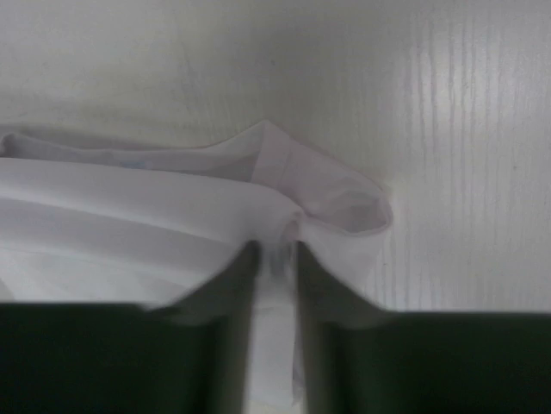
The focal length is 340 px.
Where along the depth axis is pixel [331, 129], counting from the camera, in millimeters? 172
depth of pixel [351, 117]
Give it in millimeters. 167
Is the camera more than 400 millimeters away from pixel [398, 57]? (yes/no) No
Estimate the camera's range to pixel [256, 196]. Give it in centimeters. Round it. 17
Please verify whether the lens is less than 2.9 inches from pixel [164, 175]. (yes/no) No
